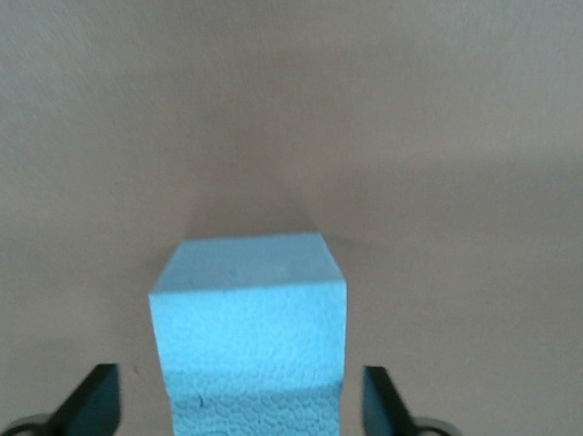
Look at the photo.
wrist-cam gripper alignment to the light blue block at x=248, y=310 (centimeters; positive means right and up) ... [+0.4, +4.0]
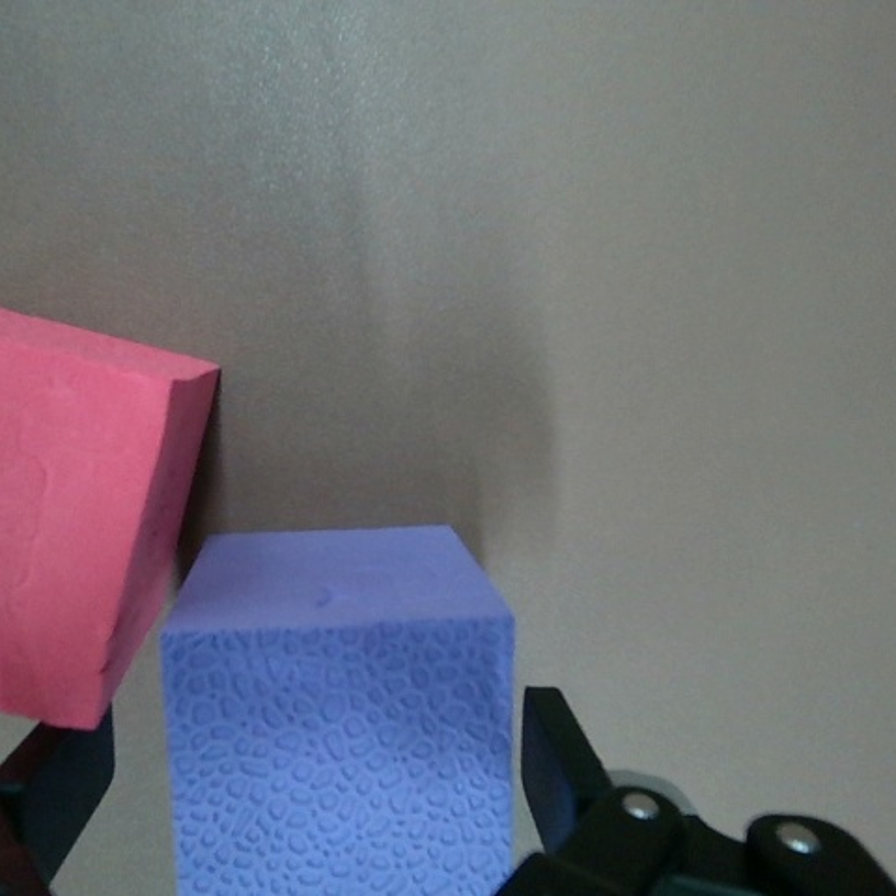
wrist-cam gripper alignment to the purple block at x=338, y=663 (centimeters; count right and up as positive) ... [+0.6, +3.0]
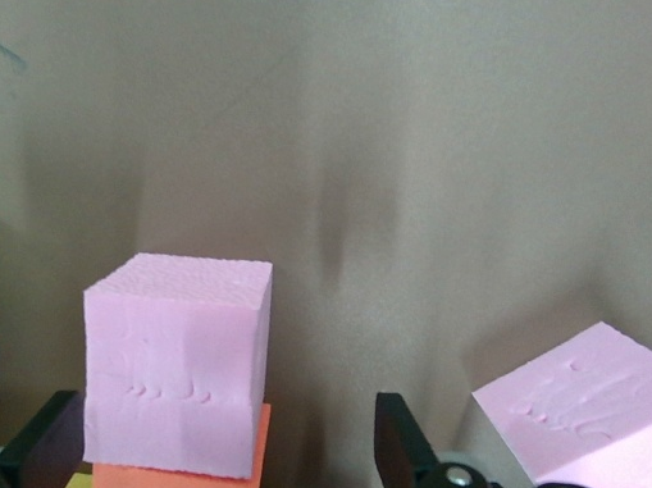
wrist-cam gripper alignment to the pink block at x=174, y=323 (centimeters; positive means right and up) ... [-1.7, +3.4]
